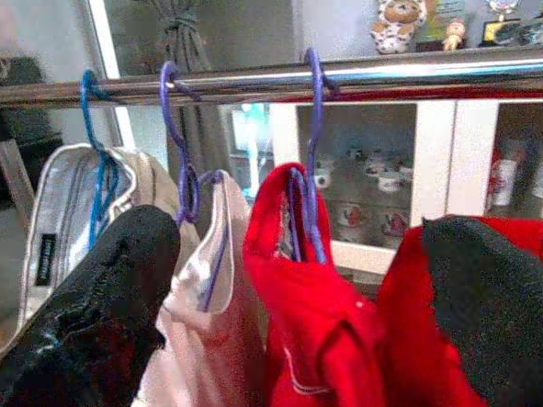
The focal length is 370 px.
How far is pixel (457, 64) located from pixel (534, 226)? Use cm. No need to be exact. Digits only.
11
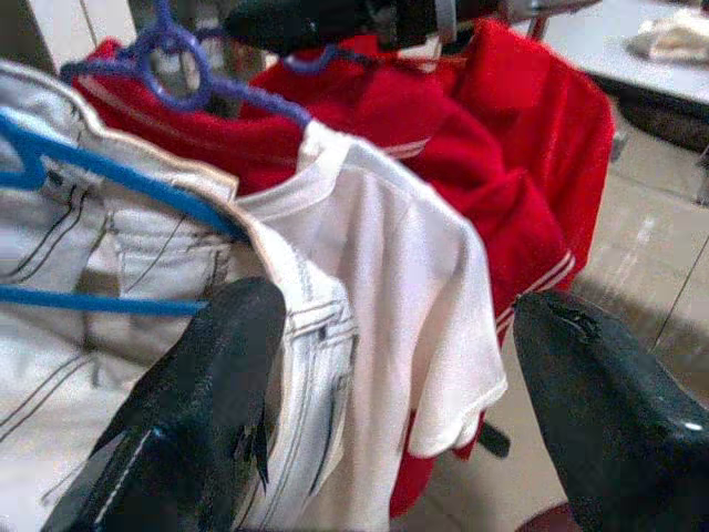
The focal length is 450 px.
How far is pixel (198, 234) located from pixel (472, 108)? Use cm. No need to be exact. Digits only.
28
